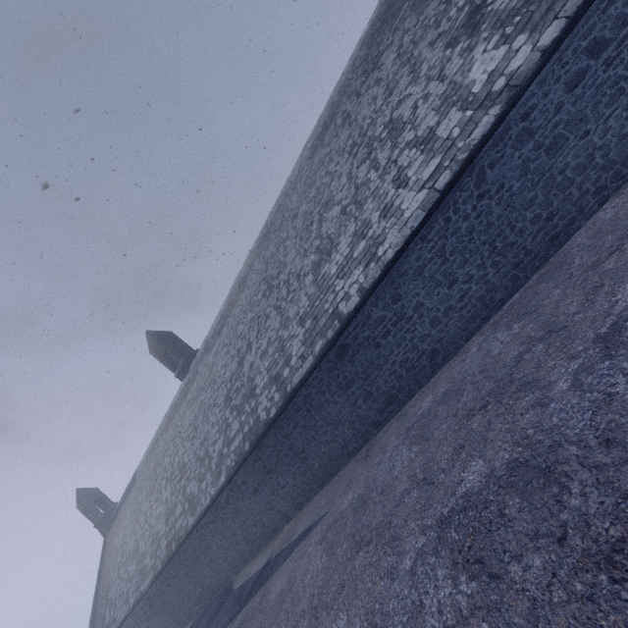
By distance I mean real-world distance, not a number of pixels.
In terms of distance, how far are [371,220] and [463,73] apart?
3.99 meters

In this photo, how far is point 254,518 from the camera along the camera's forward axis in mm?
12500

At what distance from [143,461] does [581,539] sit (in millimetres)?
27731

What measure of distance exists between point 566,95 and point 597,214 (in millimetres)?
2454

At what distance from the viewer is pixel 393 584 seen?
4531 mm

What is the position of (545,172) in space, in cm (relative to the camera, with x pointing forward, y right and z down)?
(671, 494, -303)

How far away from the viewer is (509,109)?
6492mm

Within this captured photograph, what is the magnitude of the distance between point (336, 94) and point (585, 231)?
36.2 feet

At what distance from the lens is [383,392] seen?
9266 millimetres

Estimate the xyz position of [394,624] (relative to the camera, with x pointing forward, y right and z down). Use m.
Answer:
(4.02, 1.04, 3.98)

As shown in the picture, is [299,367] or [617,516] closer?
[617,516]

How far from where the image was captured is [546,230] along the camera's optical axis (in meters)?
6.98

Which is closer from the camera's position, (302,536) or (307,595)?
(307,595)

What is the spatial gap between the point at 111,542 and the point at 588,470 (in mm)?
33510

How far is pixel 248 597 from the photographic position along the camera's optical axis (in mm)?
10250

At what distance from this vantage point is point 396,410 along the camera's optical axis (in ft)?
30.5

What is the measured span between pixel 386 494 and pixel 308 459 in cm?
475

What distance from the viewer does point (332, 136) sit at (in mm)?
12398

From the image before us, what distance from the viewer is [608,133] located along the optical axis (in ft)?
20.5

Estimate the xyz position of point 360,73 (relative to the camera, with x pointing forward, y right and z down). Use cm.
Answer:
(1181, 175, -906)

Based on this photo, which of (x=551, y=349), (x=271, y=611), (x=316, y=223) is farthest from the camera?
(x=316, y=223)

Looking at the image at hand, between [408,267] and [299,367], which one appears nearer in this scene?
[408,267]

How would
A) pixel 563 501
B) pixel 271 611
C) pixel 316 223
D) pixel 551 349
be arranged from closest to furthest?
pixel 563 501
pixel 551 349
pixel 271 611
pixel 316 223
